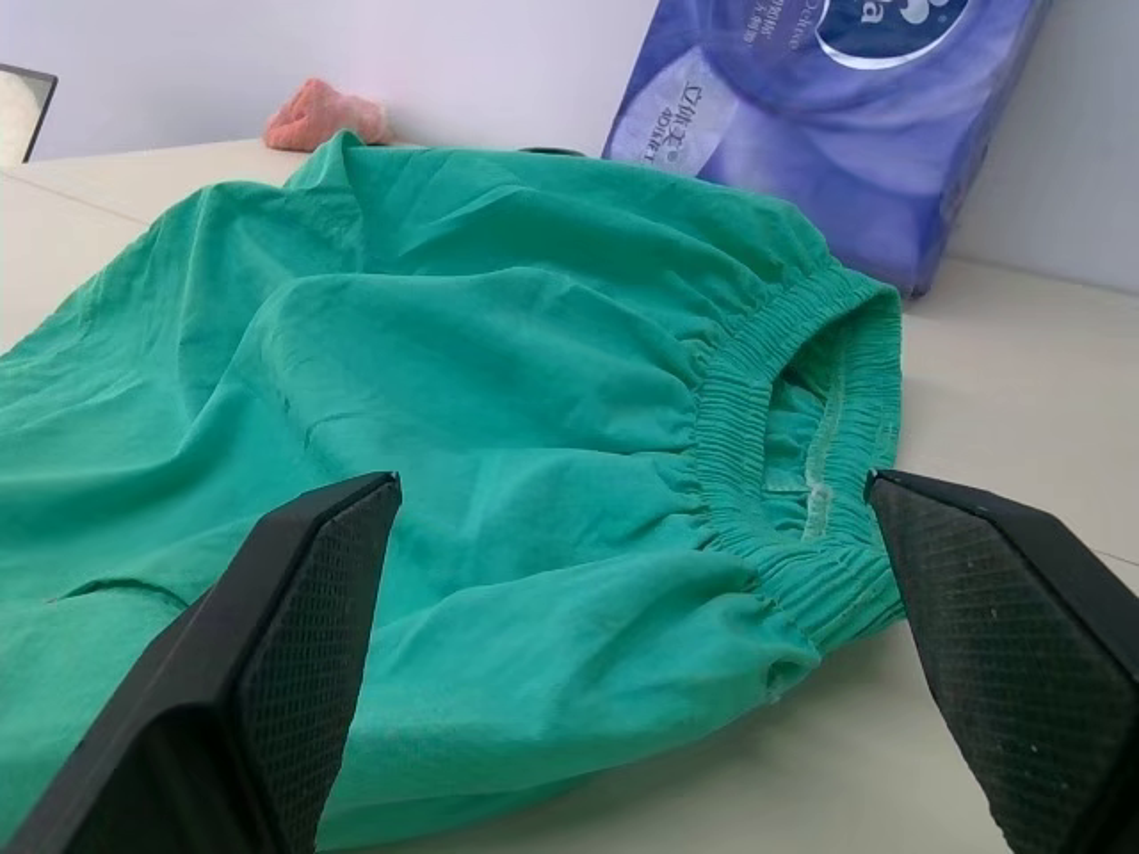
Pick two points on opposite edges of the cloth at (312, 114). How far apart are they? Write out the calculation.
Real size ≈ 11.7 cm
Edge pixels: (271, 119), (381, 108)
Apparent size = √((381 − 271)² + (119 − 108)²) = 111 px
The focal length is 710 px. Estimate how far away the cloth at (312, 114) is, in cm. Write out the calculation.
Depth = focal length × real size ÷ apparent size = 710 × 11.7 ÷ 111 = 74.8 cm
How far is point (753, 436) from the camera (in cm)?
26.7
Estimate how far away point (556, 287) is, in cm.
28.0
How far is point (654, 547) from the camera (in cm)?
20.7
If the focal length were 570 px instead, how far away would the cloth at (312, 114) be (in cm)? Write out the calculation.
Depth = focal length × real size ÷ apparent size = 570 × 11.7 ÷ 111 = 60.1 cm
